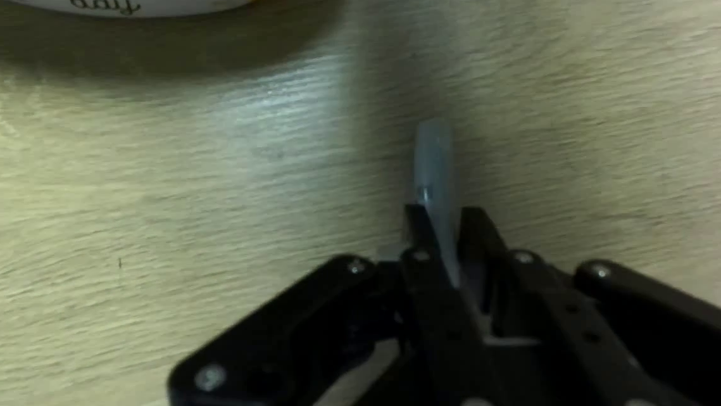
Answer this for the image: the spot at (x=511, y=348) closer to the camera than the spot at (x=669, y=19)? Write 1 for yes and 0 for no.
1
